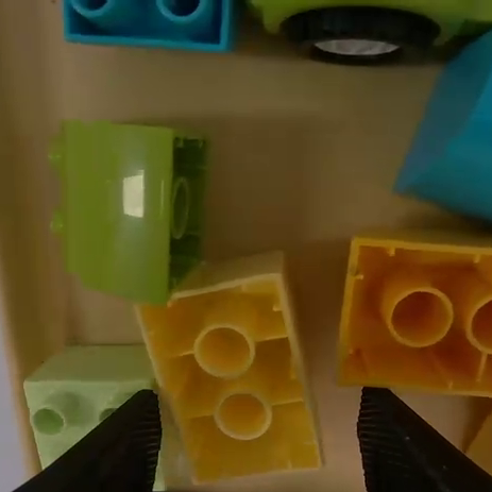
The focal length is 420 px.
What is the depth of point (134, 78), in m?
0.105
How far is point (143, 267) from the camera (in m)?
0.085
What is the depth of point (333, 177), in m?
0.108
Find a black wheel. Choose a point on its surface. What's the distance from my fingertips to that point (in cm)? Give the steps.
Where the fingertips would meet: at (262, 409), depth: about 9.5 cm
Black wheel: at (358, 36), depth: about 7.6 cm
Forward = object depth - fingertip depth = 7.6 - 9.5 = -1.9 cm
Right of the fingertips: about 1.8 cm
Down from the fingertips: about -7.5 cm
Distance = sqrt(forward^2 + right^2 + down^2) = sqrt((-1.9)^2 + 1.8^2 + (-7.5)^2) = 7.9 cm
